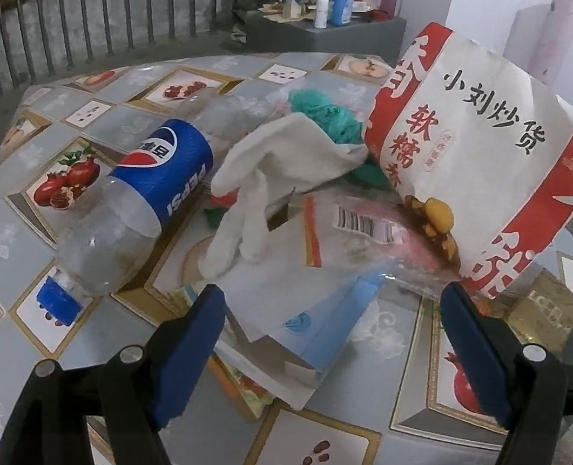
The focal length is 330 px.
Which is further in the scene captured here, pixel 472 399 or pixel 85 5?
pixel 85 5

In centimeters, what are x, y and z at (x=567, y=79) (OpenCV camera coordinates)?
(128.4, -69.8, 100.0)

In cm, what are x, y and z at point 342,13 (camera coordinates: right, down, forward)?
(15.5, -68.6, 87.0)

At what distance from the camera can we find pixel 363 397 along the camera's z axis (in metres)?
0.182

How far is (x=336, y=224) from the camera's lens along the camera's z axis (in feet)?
0.639

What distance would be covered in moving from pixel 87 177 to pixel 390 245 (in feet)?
0.984

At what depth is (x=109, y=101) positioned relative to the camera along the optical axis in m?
0.405

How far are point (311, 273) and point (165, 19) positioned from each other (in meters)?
2.288

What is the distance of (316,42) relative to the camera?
2.832 ft

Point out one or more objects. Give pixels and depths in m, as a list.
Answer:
- empty Pepsi bottle (137, 211): 0.210 m

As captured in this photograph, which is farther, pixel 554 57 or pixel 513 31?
pixel 513 31

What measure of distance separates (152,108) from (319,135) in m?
0.273

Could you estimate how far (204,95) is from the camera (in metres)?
0.408

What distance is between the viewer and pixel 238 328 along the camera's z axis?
6.52 inches

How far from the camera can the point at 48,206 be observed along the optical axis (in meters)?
0.271

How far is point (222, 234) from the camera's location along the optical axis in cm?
21.1

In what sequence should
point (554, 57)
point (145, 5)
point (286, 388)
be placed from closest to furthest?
point (286, 388)
point (554, 57)
point (145, 5)

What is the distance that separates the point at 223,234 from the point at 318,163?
88 millimetres
